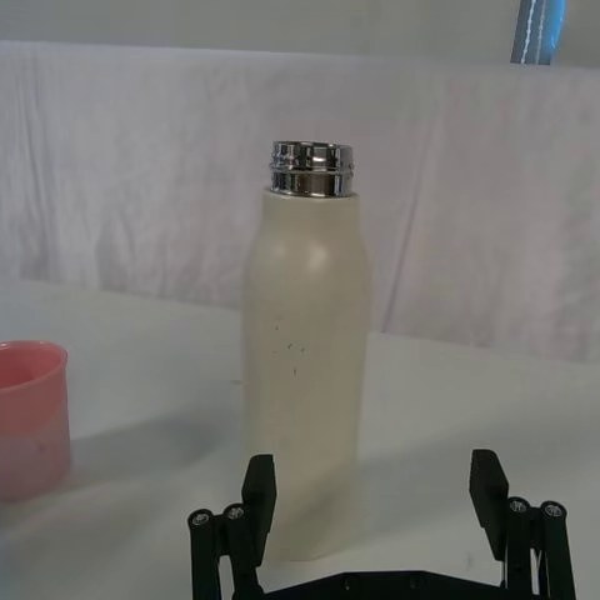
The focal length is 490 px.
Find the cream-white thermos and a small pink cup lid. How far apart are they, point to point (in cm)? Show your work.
Cream-white thermos: pixel (306, 363), depth ≈ 23.4 cm
Small pink cup lid: pixel (11, 416), depth ≈ 28.4 cm
Offset in the image plane ≈ 18.1 cm
Depth offset = 28.4 - 23.4 = 5.0 cm
Total distance = √(offset in the image plane² + depth offset²) = √(18.1² + 5.0²) = 18.8 cm
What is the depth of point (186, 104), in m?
0.62
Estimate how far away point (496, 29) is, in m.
0.72
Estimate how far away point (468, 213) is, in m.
0.58
